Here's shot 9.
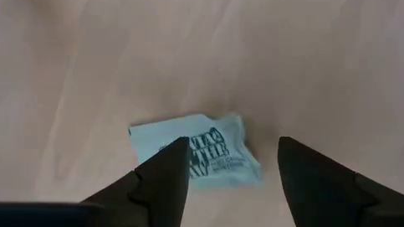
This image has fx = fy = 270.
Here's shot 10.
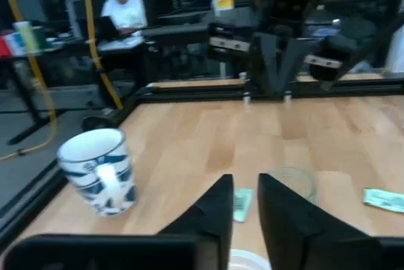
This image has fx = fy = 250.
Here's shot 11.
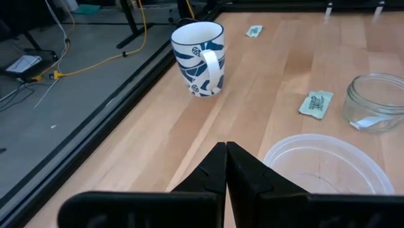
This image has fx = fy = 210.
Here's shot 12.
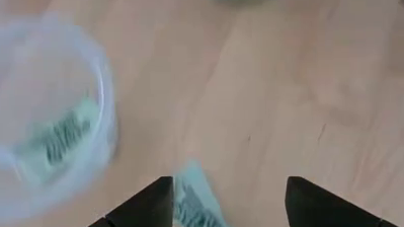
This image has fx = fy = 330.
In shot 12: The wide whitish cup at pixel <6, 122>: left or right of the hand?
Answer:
left
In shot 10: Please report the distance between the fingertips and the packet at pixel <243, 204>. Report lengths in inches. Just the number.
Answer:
10.5
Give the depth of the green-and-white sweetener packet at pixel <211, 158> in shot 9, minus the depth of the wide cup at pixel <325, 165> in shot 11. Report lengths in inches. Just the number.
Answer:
-4.3
